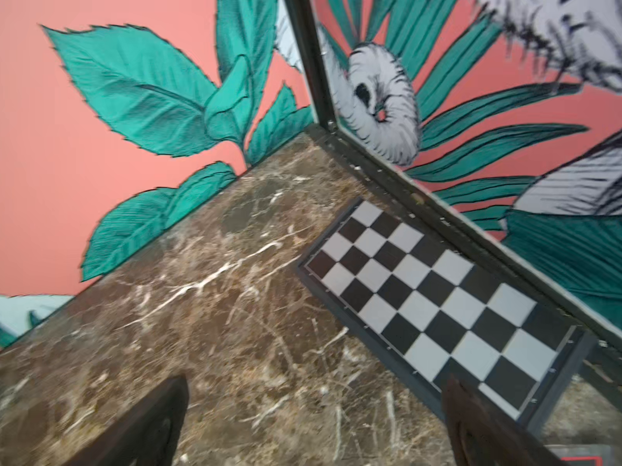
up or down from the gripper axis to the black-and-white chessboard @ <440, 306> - down
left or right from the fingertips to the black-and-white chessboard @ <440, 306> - right
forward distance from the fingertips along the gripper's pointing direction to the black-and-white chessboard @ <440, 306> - 0.135 m
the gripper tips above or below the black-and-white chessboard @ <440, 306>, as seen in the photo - below
